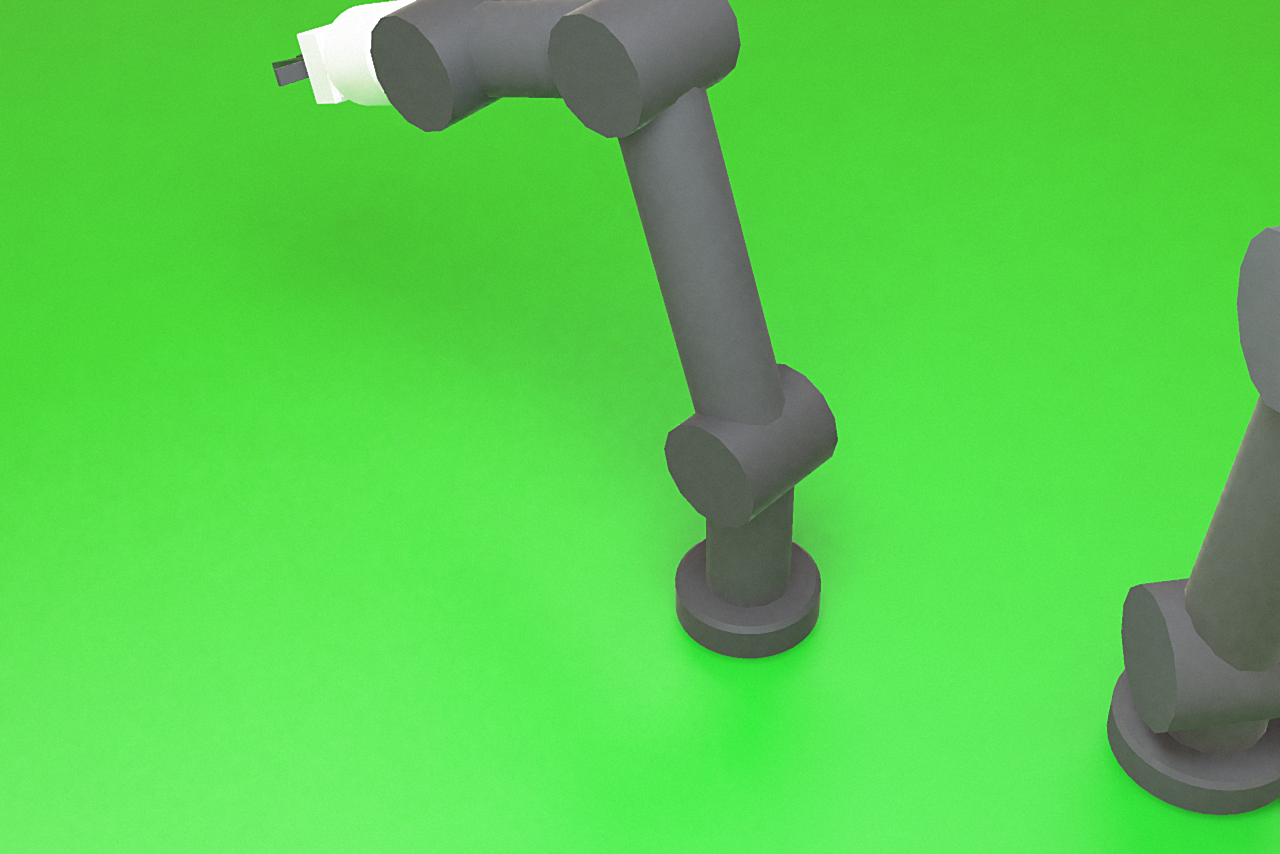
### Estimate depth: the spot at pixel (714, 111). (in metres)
Seen from the camera, the spot at pixel (714, 111) lies at a depth of 2.04 m.

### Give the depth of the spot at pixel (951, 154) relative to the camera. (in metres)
The camera sees the spot at pixel (951, 154) at a depth of 1.97 m.

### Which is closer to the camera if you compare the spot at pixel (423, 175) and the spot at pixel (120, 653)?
Checking the spot at pixel (423, 175) against the spot at pixel (120, 653), the one with less depth is the spot at pixel (120, 653).

